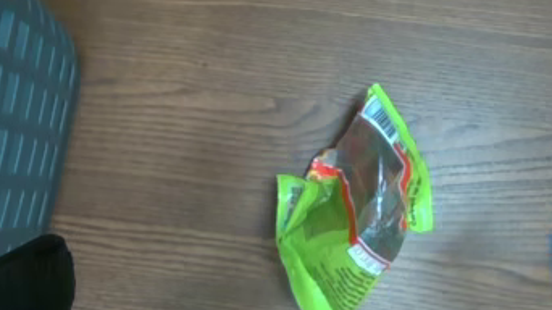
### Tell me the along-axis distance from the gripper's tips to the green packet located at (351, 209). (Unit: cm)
24.9 cm

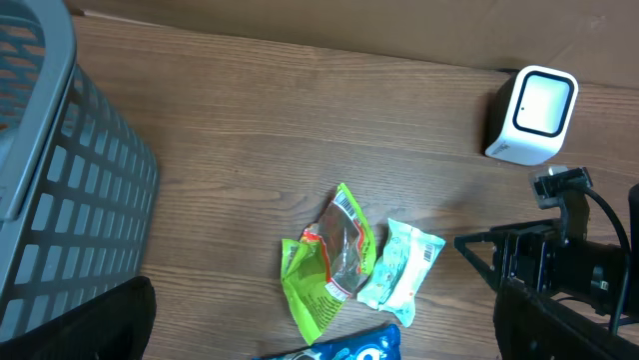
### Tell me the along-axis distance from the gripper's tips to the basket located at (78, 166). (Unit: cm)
17.5 cm

